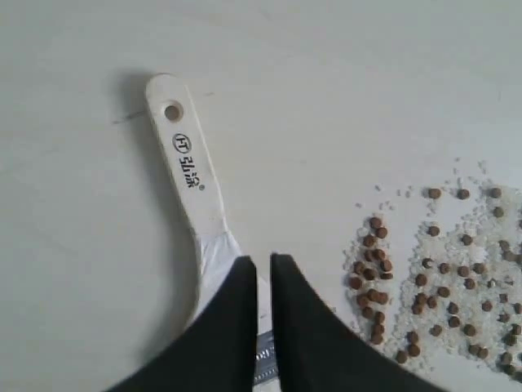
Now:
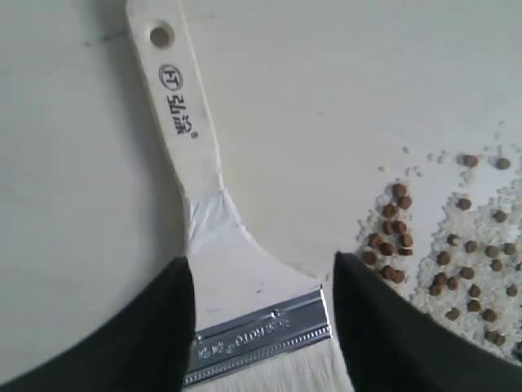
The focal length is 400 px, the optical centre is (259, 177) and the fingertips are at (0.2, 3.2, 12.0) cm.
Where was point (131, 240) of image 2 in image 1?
[154, 278]
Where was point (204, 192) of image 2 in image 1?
[212, 234]
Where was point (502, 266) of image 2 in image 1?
[474, 284]
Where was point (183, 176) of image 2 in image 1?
[194, 221]
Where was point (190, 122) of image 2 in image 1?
[198, 178]
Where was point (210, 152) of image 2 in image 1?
[214, 200]
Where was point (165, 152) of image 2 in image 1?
[179, 202]
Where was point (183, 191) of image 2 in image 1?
[194, 234]
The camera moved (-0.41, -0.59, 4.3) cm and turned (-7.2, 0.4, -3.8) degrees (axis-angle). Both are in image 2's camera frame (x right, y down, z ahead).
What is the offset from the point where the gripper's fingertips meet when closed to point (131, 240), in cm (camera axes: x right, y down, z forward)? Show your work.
In image 1: (154, 278)
Lens distortion: small
With the camera's turn undone = (154, 278) rotated by (7.2, -0.4, 3.8) degrees = (149, 219)
Shift in y = 219 - 240 = -21 px
Pixels from centre = 219 - 177 = 42 px
Depth = (focal length * move down - pixels from centre * move ahead) / shift = (400 * (-0.59) - 42 * 4.3) / (-21) = (-236 - 180.6) / (-21) = -416.6 / (-21) = 19.8 cm
Right of the camera = (x - centre x) * depth / focal length = (131 - 259) * 19.8 / 400 = -6.3 cm
Down from the camera = (y - centre y) * depth / focal length = (240 - 177) * 19.8 / 400 = 3.1 cm
From the fingertips = (right, down, depth) - fingertips = (-6.3, 3.1, 19.8) - (0.2, 3.2, 12.0) = (-6.5, -0.1, 7.8) cm
Between the fingers? no
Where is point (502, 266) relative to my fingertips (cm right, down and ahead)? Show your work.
In image 1: (474, 284)
Lens distortion: small
With the camera's turn undone = (474, 284) rotated by (7.2, -0.4, 3.8) degrees = (459, 245)
Shift in x = 459 - 502 = -43 px
Pixels from centre = 459 - 259 = 200 px
Depth = (focal length * move right - pixels from centre * move ahead) / shift = (400 * (-0.41) - 200 * 4.3) / (-43) = (-164 - 860) / (-43) = -1024 / (-43) = 23.8 cm
Right of the camera: about 14.3 cm
Down from the camera: about 5.2 cm
From the fingertips = (right, down, depth) - fingertips = (14.3, 5.2, 23.8) - (0.2, 3.2, 12.0) = (14.1, 2.0, 11.8) cm
Between the fingers? no
